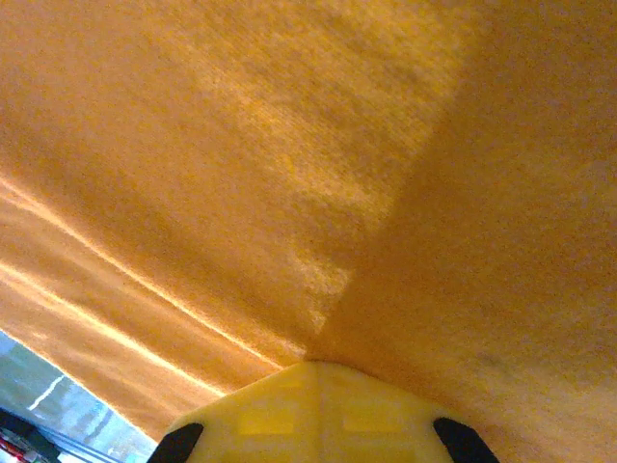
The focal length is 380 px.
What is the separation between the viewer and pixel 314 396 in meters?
0.072

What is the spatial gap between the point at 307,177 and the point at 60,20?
5.2 centimetres

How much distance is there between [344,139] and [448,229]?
2.2cm

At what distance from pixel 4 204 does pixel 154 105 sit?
0.261ft

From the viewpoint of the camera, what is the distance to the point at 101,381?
0.154 meters

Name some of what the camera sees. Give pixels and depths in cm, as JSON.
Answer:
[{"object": "orange-yellow t-shirt", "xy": [318, 155], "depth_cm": 6.2}]

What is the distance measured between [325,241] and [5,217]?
108mm

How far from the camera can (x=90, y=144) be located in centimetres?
8.0

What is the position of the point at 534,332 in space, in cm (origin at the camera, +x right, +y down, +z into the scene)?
(4.0, 1.8, 6.7)

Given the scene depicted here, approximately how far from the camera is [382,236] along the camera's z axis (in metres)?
0.067

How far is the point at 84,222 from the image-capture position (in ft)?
0.306

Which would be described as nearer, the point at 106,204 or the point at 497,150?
the point at 497,150

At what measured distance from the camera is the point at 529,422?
0.264 ft

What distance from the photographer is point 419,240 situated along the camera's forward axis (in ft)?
0.211

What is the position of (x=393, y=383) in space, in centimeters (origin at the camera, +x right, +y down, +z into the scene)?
(2.0, 3.6, 8.9)

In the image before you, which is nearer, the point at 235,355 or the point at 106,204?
the point at 106,204

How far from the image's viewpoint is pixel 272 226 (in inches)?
2.93

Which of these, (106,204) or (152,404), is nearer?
(106,204)
